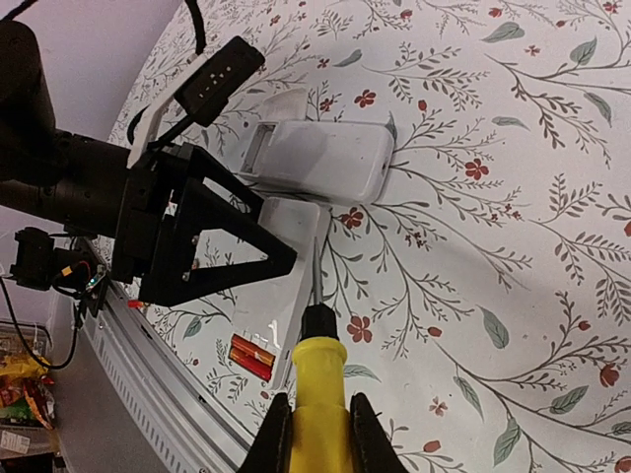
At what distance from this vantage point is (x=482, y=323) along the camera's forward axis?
0.167 meters

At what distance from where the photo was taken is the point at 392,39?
24.2 cm

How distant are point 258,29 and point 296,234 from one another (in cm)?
28.4

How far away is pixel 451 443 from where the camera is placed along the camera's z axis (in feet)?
0.516

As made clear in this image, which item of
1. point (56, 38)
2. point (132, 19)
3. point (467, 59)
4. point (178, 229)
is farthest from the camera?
point (132, 19)

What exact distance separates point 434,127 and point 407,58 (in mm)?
69

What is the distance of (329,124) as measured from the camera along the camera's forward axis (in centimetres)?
23.3

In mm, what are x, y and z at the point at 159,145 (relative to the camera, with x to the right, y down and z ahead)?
(-97, -55, 186)

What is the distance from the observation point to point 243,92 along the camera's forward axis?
13.12 inches

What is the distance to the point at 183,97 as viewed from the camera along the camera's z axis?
0.163m

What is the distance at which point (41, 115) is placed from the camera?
11.1 centimetres

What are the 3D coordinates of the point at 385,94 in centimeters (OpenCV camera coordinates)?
(5.1, -10.5, 23.4)

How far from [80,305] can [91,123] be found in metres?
0.371

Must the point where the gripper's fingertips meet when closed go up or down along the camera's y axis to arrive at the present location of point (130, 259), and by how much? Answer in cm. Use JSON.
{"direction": "up", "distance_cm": 4.0}

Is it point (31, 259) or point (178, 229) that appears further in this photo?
point (31, 259)

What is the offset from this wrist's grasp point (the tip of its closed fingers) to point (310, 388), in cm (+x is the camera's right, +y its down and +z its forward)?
(-0.3, -0.6, 0.0)

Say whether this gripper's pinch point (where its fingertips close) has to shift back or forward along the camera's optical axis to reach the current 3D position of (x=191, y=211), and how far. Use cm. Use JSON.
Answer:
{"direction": "forward", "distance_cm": 5.8}

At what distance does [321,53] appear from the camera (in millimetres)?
282

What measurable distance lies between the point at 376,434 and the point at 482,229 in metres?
0.145

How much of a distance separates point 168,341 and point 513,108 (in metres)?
0.362

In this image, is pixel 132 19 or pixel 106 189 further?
pixel 132 19

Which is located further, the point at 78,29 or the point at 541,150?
the point at 78,29

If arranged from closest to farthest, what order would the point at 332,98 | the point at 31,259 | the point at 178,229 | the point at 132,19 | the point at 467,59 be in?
the point at 178,229 → the point at 467,59 → the point at 332,98 → the point at 31,259 → the point at 132,19

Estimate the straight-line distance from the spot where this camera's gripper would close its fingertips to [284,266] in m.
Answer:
0.112

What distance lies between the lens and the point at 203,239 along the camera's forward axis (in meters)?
0.312

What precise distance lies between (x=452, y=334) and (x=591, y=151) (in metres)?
0.137

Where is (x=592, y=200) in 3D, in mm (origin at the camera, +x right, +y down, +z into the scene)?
(153, -19, 144)
